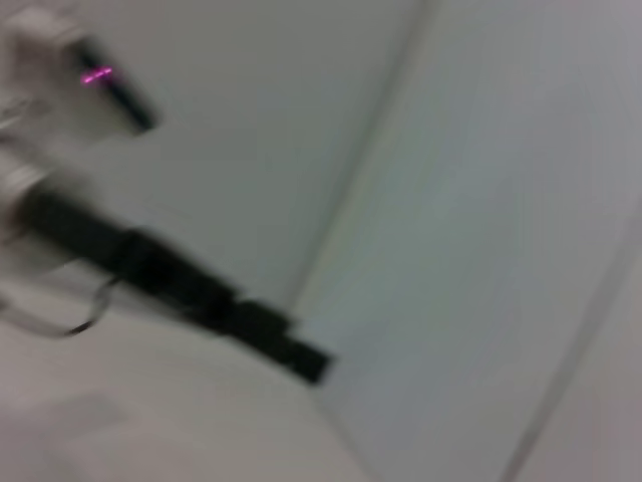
1. Distance of the spot at pixel x=382, y=367 from the lens (centimetres)?
64.2 centimetres.
2. How far would I have to move to get from the spot at pixel x=579, y=152 to the spot at pixel x=530, y=307 in a straight line (centimetres)?
14.4 centimetres.
3. Is the spot at pixel x=291, y=27 nearer the camera than the spot at pixel x=310, y=446, or is it the reverse?
The spot at pixel x=310, y=446.
4. Which is farther from the spot the photo was taken from, the spot at pixel x=268, y=122 or the spot at pixel x=579, y=152?
The spot at pixel x=268, y=122.
5. Could you estimate how far the spot at pixel x=581, y=232 is from the camera (centimetres)?
51.3 centimetres.
6. From the viewpoint of this shot, is the spot at pixel x=530, y=307 under 100 centimetres away? Reply YES or NO.
YES.
7. Distance of the spot at pixel x=581, y=232 relative to the spot at pixel x=291, y=27 (centimetres)?
38.2 centimetres.
